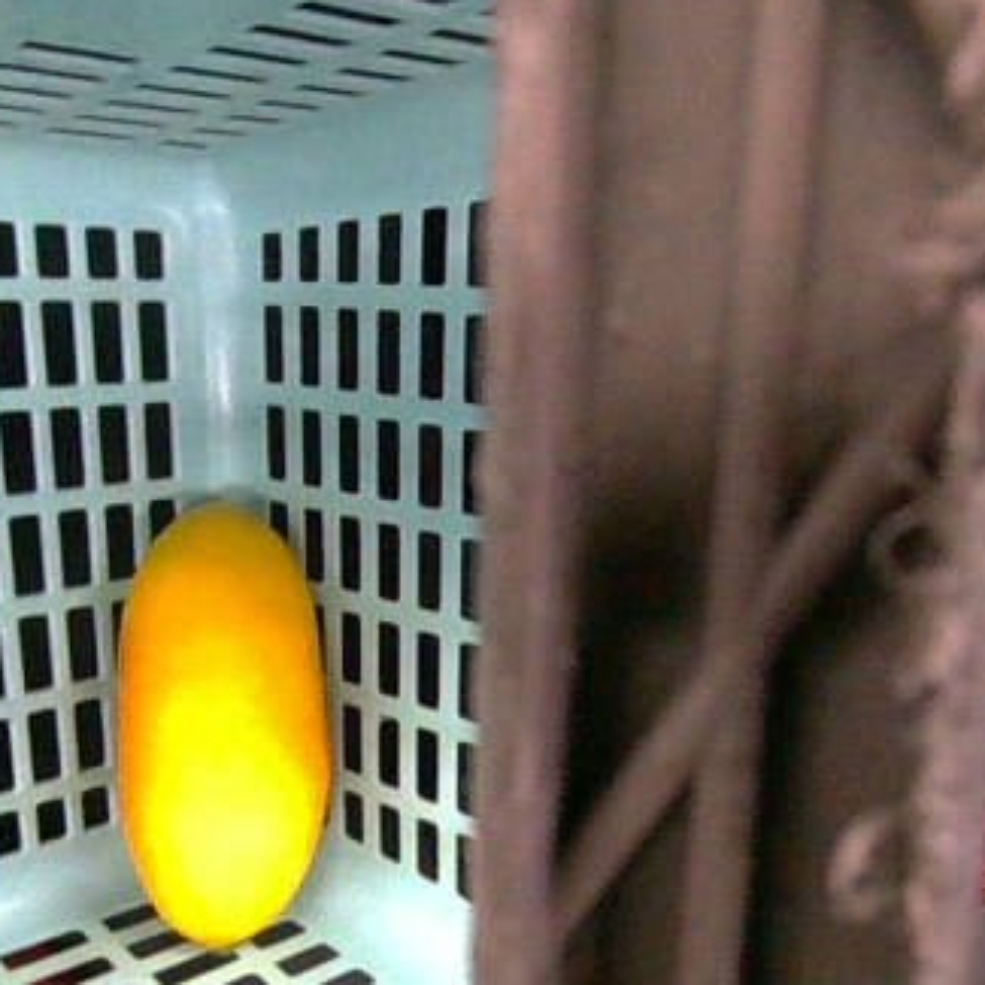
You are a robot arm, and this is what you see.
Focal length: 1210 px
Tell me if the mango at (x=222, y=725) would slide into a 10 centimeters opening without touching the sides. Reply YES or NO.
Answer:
YES
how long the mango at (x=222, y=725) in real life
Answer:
11.4 centimeters
